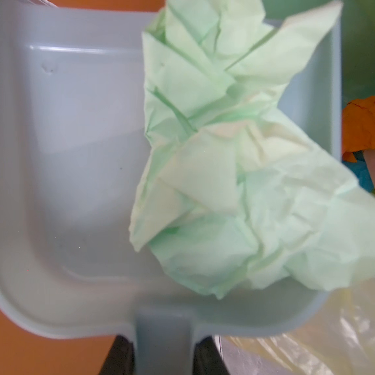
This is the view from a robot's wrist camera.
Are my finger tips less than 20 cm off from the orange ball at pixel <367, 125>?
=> no
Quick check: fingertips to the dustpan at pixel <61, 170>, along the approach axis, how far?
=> 29 mm
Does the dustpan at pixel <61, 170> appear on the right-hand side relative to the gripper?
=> no
